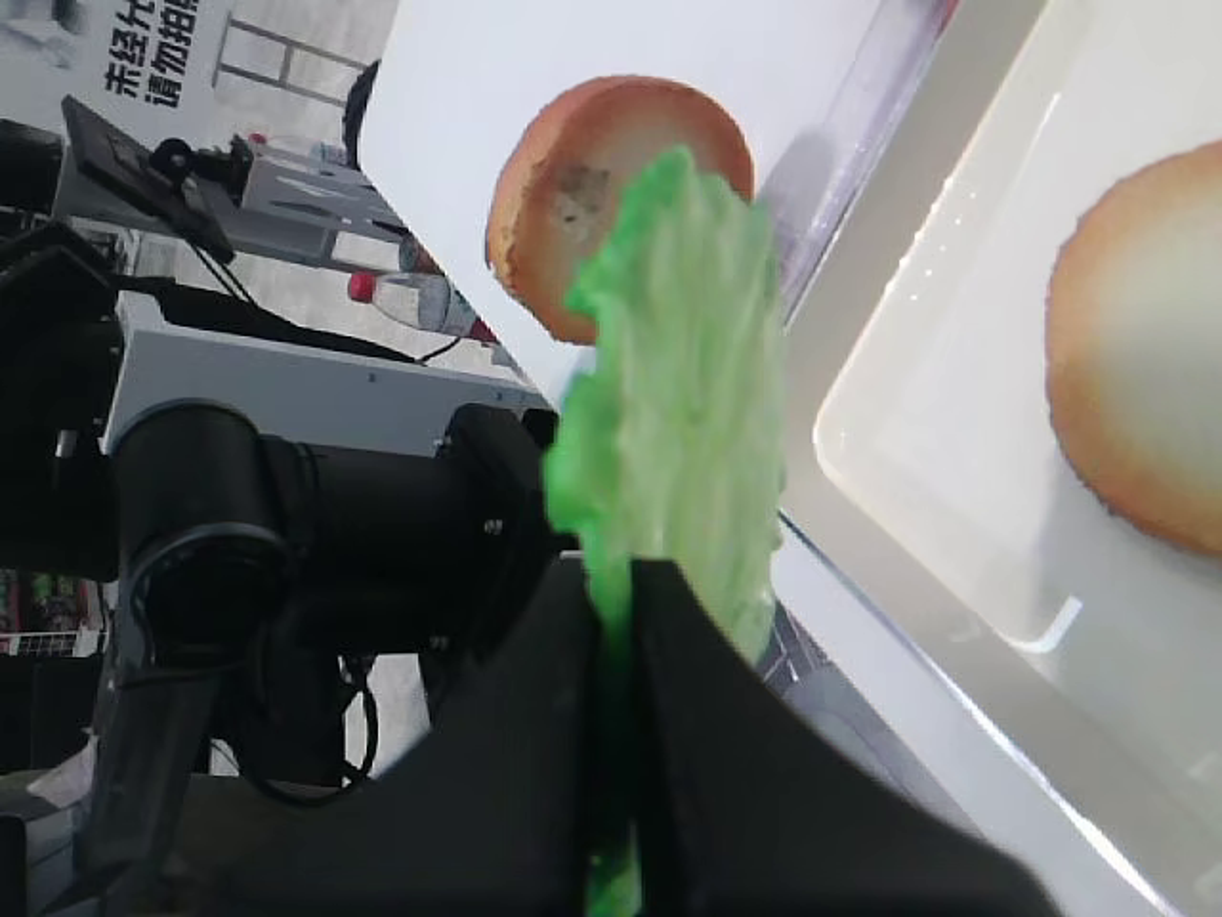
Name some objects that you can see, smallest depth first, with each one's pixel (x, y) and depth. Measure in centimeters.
- round bread bun: [1135, 312], 21.9 cm
- white plastic tray: [934, 425], 27.9 cm
- round bread bun: [556, 197], 29.5 cm
- plastic bottle: [428, 302], 109.0 cm
- plastic bottle: [308, 148], 130.2 cm

